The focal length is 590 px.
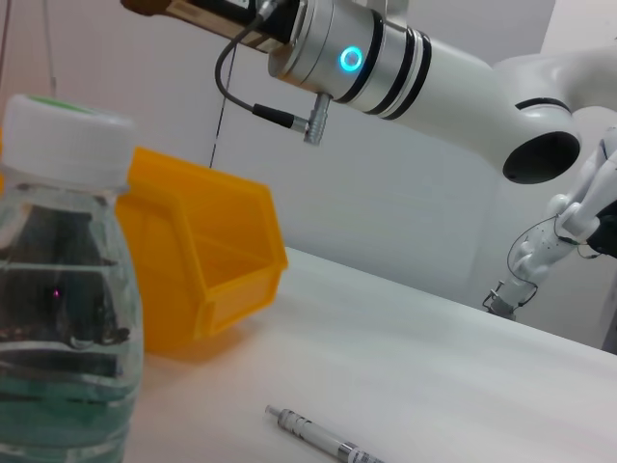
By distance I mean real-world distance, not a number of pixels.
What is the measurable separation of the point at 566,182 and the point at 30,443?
7.625ft

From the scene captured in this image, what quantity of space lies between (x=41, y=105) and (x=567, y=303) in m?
2.258

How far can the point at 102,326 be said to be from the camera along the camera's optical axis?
15.8 cm

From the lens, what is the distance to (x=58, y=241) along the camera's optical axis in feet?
0.500

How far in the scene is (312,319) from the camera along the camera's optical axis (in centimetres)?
56.6

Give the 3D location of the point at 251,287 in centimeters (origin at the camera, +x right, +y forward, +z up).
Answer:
(-3.9, 45.3, -4.1)

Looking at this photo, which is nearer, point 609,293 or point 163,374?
point 163,374

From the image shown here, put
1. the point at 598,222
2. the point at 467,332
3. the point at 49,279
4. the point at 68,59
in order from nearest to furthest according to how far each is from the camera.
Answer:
the point at 49,279 < the point at 467,332 < the point at 68,59 < the point at 598,222

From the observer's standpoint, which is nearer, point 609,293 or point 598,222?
point 598,222

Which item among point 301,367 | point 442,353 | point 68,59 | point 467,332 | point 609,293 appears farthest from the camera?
point 609,293

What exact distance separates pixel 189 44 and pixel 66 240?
704 millimetres

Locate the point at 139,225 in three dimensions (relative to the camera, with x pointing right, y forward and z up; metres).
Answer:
(-0.109, 0.396, 0.006)

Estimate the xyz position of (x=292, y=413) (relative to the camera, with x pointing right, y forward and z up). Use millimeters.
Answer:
(-6, 371, -113)

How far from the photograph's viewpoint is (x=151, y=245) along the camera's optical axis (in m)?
0.395

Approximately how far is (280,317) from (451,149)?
384 mm

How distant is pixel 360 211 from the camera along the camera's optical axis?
0.838 meters

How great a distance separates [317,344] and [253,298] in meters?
0.084

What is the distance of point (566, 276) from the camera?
6.976ft

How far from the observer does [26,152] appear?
144 mm

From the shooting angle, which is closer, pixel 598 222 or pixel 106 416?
pixel 106 416

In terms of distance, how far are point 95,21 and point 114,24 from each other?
0.025m

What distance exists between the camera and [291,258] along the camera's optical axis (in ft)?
2.510

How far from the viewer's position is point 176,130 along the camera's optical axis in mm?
836
